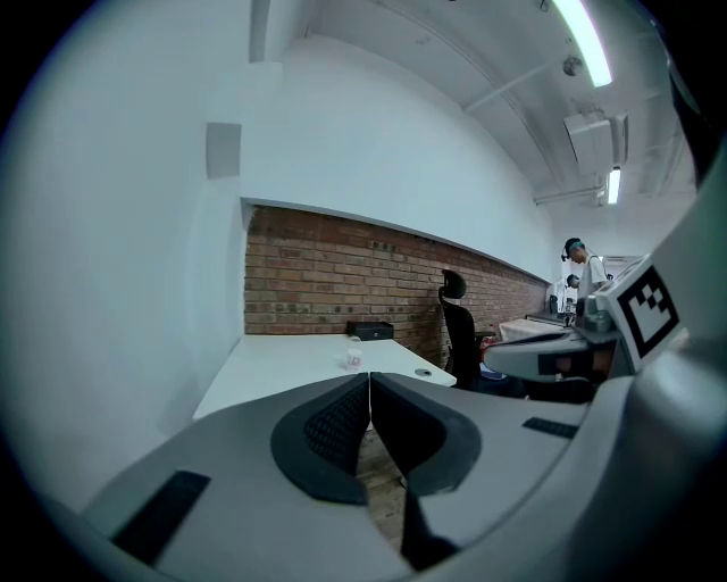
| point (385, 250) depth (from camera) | 108.3 cm |
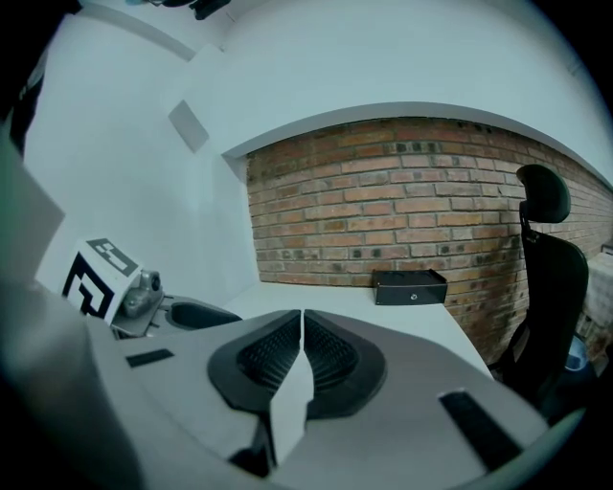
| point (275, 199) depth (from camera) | 65.5 cm |
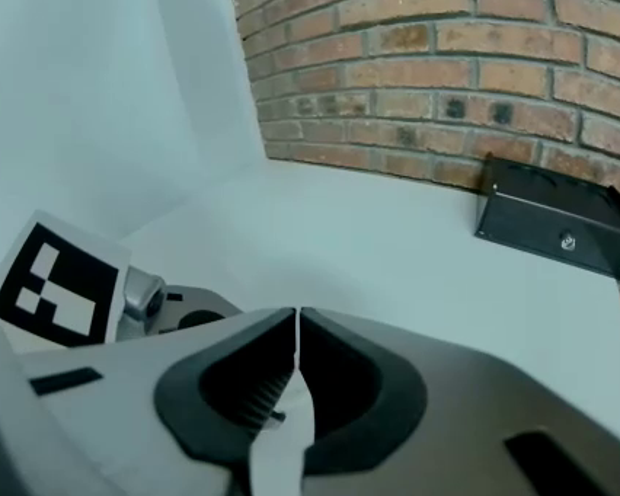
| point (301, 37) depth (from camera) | 32.7 cm |
